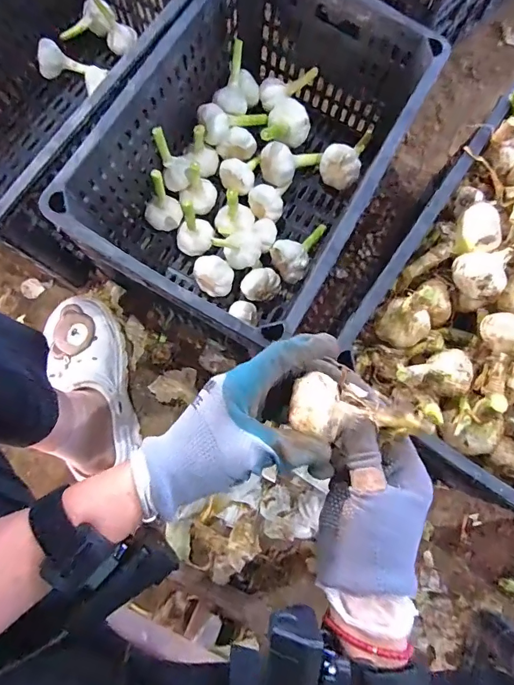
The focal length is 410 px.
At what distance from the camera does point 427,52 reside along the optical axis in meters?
0.49

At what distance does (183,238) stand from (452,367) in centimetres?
40.4

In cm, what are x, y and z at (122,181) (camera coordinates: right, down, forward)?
(-17.4, -20.9, 52.8)

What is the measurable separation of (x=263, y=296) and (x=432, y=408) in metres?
0.29

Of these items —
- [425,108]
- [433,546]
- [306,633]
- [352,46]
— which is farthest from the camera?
[425,108]

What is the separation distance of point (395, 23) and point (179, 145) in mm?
327

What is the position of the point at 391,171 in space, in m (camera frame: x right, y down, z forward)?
(0.237, -0.302, 0.706)

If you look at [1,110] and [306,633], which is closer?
[306,633]

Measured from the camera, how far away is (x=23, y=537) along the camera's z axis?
0.26 m

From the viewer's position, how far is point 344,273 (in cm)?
67.8

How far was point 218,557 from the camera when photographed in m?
0.60

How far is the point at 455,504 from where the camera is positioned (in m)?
0.63

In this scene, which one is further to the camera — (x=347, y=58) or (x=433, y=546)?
(x=433, y=546)

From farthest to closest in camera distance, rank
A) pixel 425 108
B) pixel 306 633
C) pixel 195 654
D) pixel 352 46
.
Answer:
1. pixel 425 108
2. pixel 352 46
3. pixel 195 654
4. pixel 306 633

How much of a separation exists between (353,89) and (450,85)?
0.861ft

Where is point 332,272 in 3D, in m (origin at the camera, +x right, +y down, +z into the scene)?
(0.125, -0.117, 0.679)

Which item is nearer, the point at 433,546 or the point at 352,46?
the point at 352,46

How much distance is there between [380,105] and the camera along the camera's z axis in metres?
0.61

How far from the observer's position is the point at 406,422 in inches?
11.48

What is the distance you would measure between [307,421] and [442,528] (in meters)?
0.47

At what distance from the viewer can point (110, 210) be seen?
543mm

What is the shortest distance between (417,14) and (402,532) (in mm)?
664

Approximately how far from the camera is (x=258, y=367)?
0.989 ft
